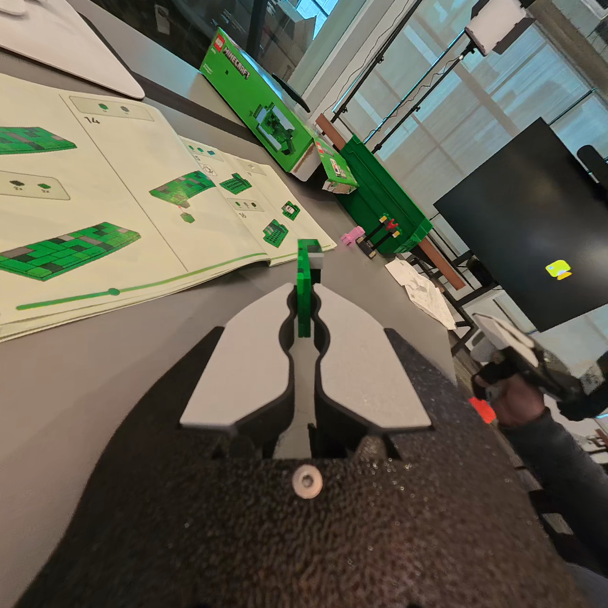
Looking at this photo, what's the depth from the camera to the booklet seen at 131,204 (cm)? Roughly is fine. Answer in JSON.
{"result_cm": 17}
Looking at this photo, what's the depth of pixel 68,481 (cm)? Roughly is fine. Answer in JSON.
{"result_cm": 9}
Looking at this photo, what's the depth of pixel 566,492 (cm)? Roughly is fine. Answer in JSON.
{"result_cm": 34}
